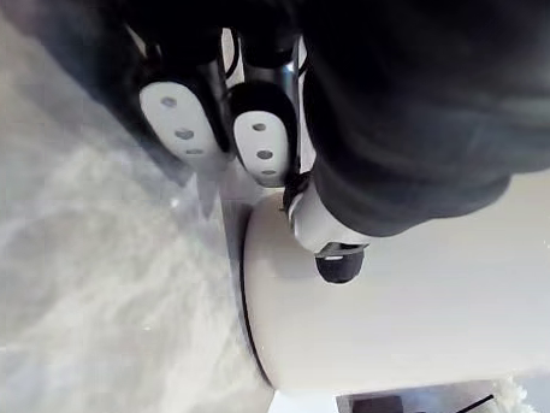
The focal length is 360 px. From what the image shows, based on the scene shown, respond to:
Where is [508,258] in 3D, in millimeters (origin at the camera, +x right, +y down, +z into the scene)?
(68, 15, 99)

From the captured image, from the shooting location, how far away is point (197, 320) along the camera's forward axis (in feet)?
0.323

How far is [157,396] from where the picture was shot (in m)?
0.082

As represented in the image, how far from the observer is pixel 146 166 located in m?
0.089

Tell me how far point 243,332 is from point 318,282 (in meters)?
0.030

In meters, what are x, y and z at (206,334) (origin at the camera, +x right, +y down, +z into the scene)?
(-0.018, 0.034, 0.102)

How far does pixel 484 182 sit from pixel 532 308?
64mm

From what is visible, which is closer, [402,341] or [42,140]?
[42,140]

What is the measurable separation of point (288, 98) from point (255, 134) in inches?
0.53

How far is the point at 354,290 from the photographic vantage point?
0.369 feet

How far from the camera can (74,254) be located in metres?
0.069

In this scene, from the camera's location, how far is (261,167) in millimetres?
116

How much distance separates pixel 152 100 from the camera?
0.086 meters

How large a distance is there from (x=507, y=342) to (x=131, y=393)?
0.100 meters

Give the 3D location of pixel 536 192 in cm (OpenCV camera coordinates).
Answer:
(7.9, -0.4, 10.1)

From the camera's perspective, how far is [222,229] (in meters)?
0.117

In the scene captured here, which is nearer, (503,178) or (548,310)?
(503,178)

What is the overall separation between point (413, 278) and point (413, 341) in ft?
0.066

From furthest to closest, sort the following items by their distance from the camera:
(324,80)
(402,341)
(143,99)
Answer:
(402,341) → (143,99) → (324,80)

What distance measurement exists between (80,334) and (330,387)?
8.5cm

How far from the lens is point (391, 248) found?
4.26 inches

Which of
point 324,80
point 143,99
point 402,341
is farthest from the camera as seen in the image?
point 402,341

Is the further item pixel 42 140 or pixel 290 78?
pixel 290 78
